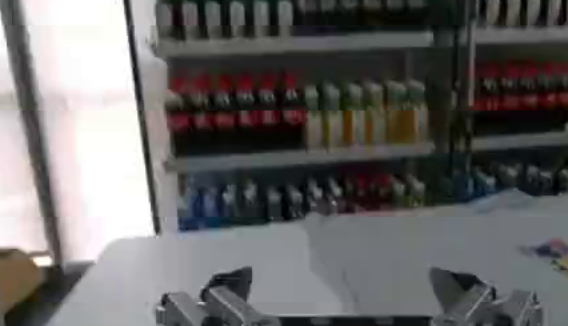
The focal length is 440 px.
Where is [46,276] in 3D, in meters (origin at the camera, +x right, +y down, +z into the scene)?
(-1.084, 0.520, 2.081)

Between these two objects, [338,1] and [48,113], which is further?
[48,113]

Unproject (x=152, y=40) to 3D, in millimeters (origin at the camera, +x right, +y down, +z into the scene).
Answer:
(-402, -377, 1393)

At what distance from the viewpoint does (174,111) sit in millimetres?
1412

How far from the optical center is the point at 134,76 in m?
1.268

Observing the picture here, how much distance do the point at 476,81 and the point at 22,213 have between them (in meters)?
2.033

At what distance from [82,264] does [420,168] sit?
1629mm

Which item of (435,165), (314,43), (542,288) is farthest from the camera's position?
(435,165)

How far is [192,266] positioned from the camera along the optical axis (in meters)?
0.571

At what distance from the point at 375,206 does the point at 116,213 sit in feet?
4.123

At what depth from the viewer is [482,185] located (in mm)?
1507

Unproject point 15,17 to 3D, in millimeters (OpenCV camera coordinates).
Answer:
(-1101, -597, 1896)

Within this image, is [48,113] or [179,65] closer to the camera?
[179,65]

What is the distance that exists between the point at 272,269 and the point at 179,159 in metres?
0.934

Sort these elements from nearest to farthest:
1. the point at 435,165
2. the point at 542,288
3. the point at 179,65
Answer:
the point at 542,288 → the point at 435,165 → the point at 179,65

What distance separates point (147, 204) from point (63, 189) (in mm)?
372

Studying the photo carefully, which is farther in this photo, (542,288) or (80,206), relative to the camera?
(80,206)

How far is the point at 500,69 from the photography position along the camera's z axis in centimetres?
149.3

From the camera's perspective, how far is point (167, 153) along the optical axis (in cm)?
146.1

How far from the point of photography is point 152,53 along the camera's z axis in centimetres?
138.6

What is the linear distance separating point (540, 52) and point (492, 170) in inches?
23.66

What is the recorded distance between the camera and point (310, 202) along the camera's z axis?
1.481 meters

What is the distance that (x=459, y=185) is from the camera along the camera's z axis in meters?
1.410
